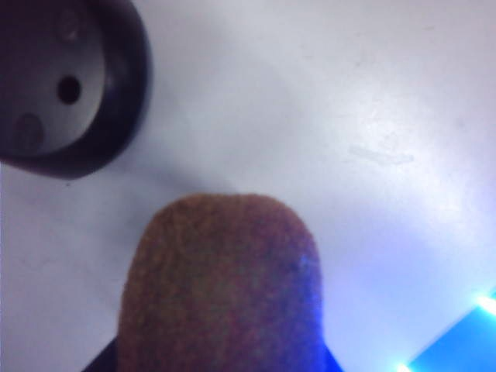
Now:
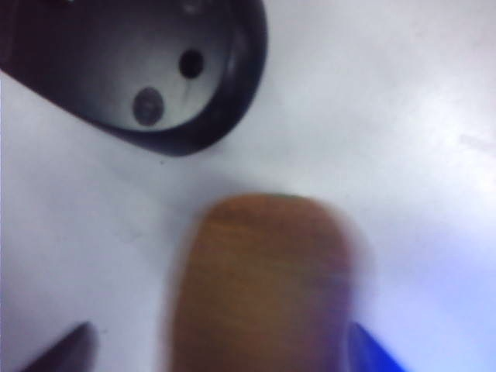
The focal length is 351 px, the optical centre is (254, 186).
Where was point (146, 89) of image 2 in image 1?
[24, 117]
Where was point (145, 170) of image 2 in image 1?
[51, 194]
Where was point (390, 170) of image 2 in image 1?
[292, 179]
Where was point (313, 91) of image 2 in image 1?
[216, 109]
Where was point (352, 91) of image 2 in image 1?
[252, 108]
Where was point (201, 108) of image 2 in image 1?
[83, 131]
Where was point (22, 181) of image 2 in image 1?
out of view
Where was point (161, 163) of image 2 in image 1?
[68, 185]
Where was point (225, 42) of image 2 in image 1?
[103, 66]
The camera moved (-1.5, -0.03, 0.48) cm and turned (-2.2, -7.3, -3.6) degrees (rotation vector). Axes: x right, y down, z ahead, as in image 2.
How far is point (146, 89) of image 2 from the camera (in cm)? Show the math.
Match in image 1: (24, 117)
Lens distortion: small
With the camera's turn undone = (24, 117) rotated by (2.2, 7.3, 3.6) degrees = (86, 96)
Parallax in x = 86 - 146 = -60 px
Pixels from centre = 86 - 254 = -168 px
Depth = (focal length * move right - pixels from centre * move ahead) / parallax = (351 * (-1.5) - (-168) * 0.48) / (-60) = (-526.5 - (-80.64)) / (-60) = -445.86 / (-60) = 7.4 cm
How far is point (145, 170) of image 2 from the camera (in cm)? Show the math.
Match in image 1: (51, 194)
Lens distortion: small
With the camera's turn undone = (51, 194) rotated by (2.2, 7.3, 3.6) degrees = (107, 170)
Parallax in x = 107 - 145 = -38 px
Pixels from centre = 107 - 254 = -147 px
Depth = (focal length * move right - pixels from centre * move ahead) / parallax = (351 * (-1.5) - (-147) * 0.48) / (-38) = (-526.5 - (-70.56)) / (-38) = -455.94 / (-38) = 12.0 cm
